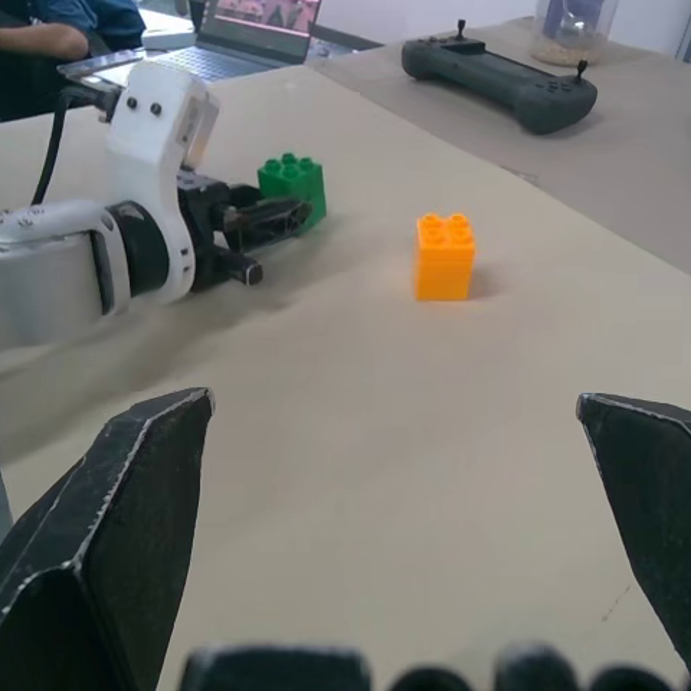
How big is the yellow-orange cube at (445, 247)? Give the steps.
Real size ≈ 4.7 cm
Opposite edges: (443, 299), (447, 219)
Size in pixels = √((447 - 443)² + (299 - 219)²) = 80 px
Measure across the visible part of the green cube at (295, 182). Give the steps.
Real size ≈ 5.0 cm
Opposite edges: (270, 161), (326, 208)
Size in pixels = √((326 - 270)² + (208 - 161)²) = 73 px
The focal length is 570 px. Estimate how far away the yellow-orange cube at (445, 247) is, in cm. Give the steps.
Distance from the camera = focal length · real size / size in pixels = 570 · 4.7 / 80 = 33.5 cm
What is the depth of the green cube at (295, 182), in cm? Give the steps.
Distance from the camera = focal length · real size / size in pixels = 570 · 5.0 / 73 = 39.0 cm
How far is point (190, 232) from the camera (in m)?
0.295
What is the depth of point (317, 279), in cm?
35.1
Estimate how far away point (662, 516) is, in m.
0.078
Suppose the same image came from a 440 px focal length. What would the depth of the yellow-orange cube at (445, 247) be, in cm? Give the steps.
Distance from the camera = focal length · real size / size in pixels = 440 · 4.7 / 80 = 25.9 cm
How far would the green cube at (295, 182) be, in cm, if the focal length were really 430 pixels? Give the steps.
Distance from the camera = focal length · real size / size in pixels = 430 · 5.0 / 73 = 29.5 cm
